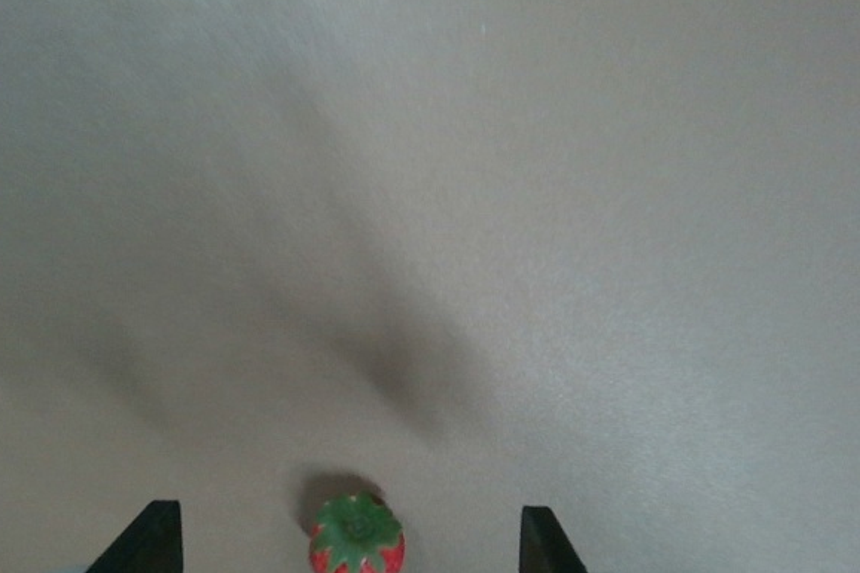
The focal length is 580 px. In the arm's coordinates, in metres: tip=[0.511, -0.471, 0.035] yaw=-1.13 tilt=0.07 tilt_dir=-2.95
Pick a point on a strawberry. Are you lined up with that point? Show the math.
Strawberry: at (356, 536)
Spot straight below the gripper: (361, 479)
Offset right in the picture ≈ -0.001 m
Offset up in the picture ≈ -0.015 m
Picture right, in the arm's axes = (cos(yaw), sin(yaw)) = (cos(-1.13), sin(-1.13)) = (0.427, -0.904)
Picture up, in the arm's axes = (-sin(yaw), cos(yaw)) = (0.904, 0.427)
Move = offset right × picture right + offset up × picture up = -0.001 × (0.427, -0.904) + (-0.015) × (0.904, 0.427) = (-0.014, -0.006) m
Goal = tip + move = (0.511, -0.471) + (-0.014, -0.006) = (0.497, -0.477) m
Distance to move = √((-0.014)² + (-0.006)²) = 0.015 m
Lined up (within 0.02 m)? 0.015 < 0.02, so yes
